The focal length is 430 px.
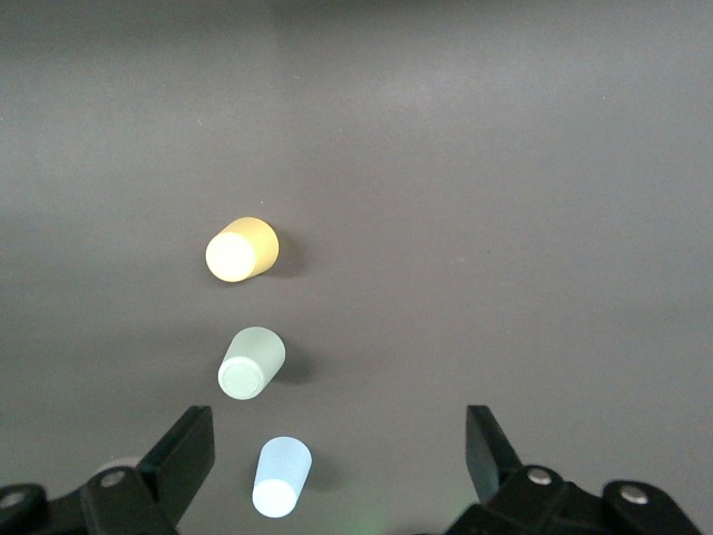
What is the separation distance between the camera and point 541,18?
0.509 m

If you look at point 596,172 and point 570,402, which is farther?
point 570,402

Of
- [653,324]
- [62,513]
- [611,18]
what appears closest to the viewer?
[62,513]

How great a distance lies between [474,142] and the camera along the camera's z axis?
1.769 ft

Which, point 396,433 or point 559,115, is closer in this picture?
point 559,115

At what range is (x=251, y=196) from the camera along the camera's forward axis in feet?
1.819

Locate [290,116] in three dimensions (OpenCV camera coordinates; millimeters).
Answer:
(-86, -189, 533)

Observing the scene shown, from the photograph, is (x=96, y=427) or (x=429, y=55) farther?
(x=96, y=427)

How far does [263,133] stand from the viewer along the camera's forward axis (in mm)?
537

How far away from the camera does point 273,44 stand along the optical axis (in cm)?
51.5

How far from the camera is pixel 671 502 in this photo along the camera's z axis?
0.093 metres

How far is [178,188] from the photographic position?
0.553 metres

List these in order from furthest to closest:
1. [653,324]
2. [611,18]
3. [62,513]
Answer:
1. [653,324]
2. [611,18]
3. [62,513]

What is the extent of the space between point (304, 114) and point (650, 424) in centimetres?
65.3

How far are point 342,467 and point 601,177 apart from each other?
541 millimetres

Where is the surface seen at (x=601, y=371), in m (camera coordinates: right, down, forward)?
(0.342, 0.145, 0.607)

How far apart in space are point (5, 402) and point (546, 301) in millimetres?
783

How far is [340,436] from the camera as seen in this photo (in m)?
0.631

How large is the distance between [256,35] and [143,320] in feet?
1.314

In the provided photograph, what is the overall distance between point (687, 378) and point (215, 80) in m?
0.756

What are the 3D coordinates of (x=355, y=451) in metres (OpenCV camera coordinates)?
(-0.005, 0.271, 0.636)

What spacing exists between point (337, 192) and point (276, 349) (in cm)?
22.3

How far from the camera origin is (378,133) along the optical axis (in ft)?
1.762
